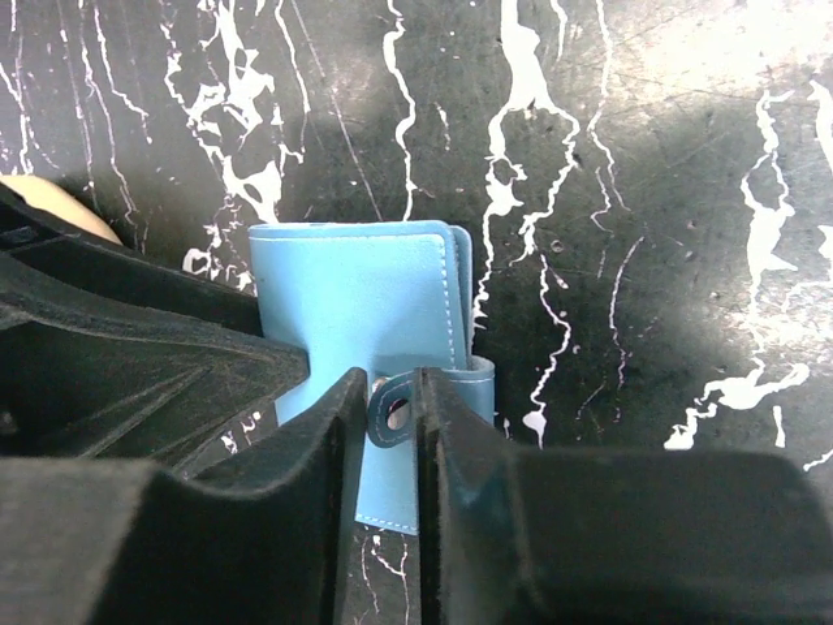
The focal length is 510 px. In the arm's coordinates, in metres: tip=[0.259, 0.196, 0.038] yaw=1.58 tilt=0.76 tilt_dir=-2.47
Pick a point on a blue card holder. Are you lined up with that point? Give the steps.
Blue card holder: at (371, 296)
Going straight down, the gripper lands at: (395, 370)
Gap right in the picture ≈ -0.009 m
Gap up in the picture ≈ 0.021 m
Picture right, in the arm's axes = (cos(yaw), sin(yaw)) = (cos(1.58), sin(1.58)) = (-0.009, 1.000)
Picture up, in the arm's axes = (-sin(yaw), cos(yaw)) = (-1.000, -0.009)
Move = gap right * picture right + gap up * picture up = -0.009 * (-0.009, 1.000) + 0.021 * (-1.000, -0.009) = (-0.021, -0.009) m
Target = tip + move = (0.259, 0.196) + (-0.021, -0.009) = (0.238, 0.187) m
Distance to move = sqrt((-0.021)^2 + (-0.009)^2) = 0.023 m
Lined up (within 0.02 m)? 0.023 >= 0.02, so no
